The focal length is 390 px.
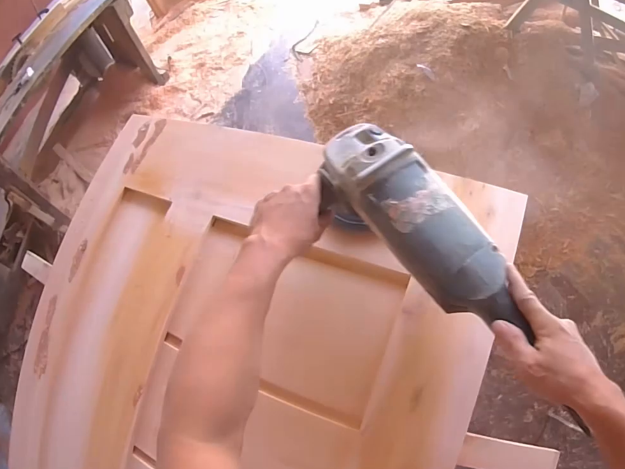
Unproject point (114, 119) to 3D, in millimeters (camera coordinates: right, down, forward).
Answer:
(-1323, -724, 2231)

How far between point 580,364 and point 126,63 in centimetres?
260.3

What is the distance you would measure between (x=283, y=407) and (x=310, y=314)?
0.142 m

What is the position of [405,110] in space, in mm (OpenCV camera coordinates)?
(356, -502, 1495)

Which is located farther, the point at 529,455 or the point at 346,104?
the point at 346,104

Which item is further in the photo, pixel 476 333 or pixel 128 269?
pixel 128 269

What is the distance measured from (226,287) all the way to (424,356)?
28.3cm

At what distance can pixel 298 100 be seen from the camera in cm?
202.3

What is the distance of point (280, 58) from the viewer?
223.9 centimetres

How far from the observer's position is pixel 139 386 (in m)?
0.587

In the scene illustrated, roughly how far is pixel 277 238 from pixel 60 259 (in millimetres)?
649

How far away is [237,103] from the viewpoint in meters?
2.139

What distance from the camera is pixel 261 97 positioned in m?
2.095

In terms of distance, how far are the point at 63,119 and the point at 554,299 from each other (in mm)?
3348

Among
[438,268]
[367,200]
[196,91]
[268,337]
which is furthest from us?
[196,91]

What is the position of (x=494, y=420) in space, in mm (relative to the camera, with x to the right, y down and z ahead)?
(612, 665, 1162)

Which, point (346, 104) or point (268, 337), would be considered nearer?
point (268, 337)

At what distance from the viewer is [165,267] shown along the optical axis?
0.664m

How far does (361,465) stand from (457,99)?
4.501 ft

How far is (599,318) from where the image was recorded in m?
1.179

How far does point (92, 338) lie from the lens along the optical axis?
650mm

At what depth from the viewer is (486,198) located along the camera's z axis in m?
0.554

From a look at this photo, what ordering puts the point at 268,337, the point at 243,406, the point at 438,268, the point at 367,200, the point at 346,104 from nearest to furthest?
the point at 243,406, the point at 438,268, the point at 367,200, the point at 268,337, the point at 346,104
